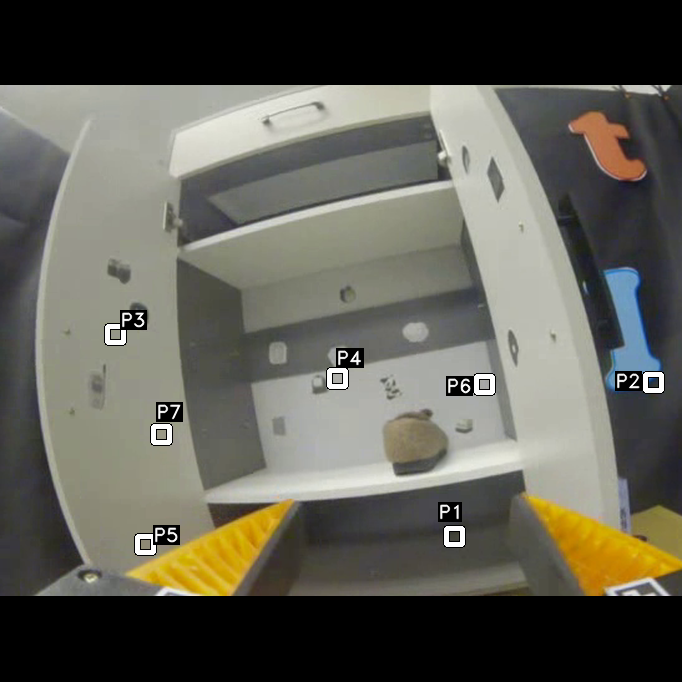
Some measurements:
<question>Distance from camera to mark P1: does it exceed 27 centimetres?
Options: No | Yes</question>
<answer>Yes</answer>
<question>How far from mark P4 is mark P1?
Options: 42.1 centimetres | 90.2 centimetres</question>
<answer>42.1 centimetres</answer>
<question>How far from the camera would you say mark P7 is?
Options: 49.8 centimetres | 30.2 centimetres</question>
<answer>49.8 centimetres</answer>
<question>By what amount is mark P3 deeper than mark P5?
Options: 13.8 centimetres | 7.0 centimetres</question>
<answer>7.0 centimetres</answer>
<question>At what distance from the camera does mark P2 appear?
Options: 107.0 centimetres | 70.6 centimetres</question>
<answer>70.6 centimetres</answer>
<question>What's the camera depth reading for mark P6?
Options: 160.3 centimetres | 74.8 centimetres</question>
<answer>74.8 centimetres</answer>
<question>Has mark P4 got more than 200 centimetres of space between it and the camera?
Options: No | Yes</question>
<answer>No</answer>
